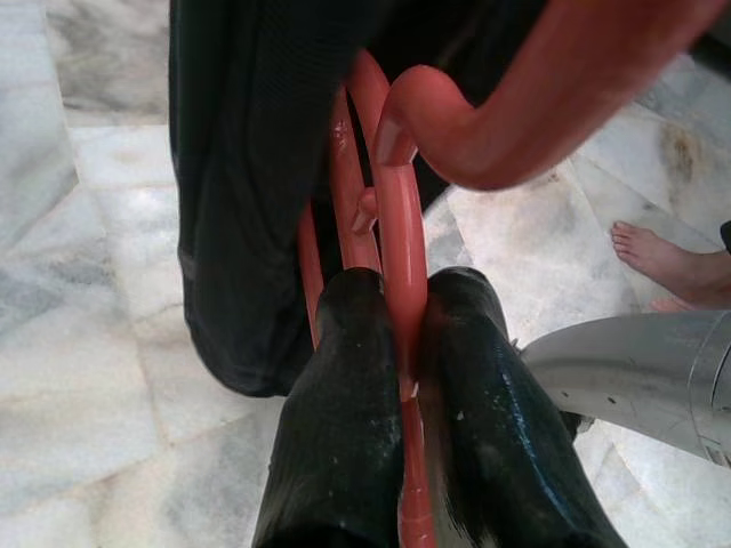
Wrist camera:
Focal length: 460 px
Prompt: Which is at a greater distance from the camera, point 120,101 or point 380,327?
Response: Point 120,101.

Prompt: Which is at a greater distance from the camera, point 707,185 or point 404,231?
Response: Point 707,185.

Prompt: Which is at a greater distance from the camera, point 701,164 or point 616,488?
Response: Point 701,164.

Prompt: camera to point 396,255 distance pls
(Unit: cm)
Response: About 8.6 centimeters.

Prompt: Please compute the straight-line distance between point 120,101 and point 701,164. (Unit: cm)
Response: About 127.8 centimeters.

